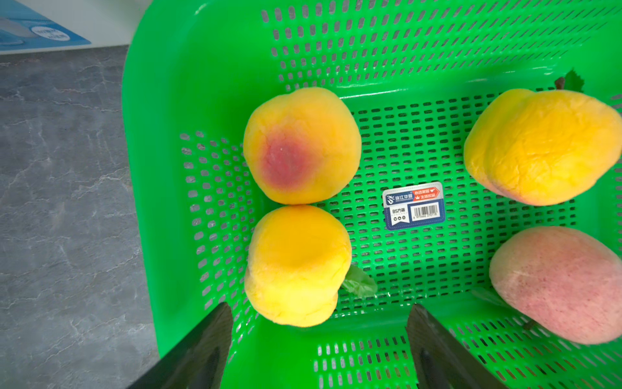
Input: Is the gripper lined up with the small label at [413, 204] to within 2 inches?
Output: No
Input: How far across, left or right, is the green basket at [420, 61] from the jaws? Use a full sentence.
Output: Measured left/right from the fingertips, the green basket sits 3.2 inches to the right.
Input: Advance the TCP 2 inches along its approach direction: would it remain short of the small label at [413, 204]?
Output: Yes
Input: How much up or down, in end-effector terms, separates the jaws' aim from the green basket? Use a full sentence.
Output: Aligning the fingers with the green basket, as seen in the wrist camera, takes a vertical move of 3.8 inches up.
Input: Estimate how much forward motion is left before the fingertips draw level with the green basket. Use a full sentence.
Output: Depth-wise, along the approach, the green basket lies in front of the fingers by 5.1 inches.
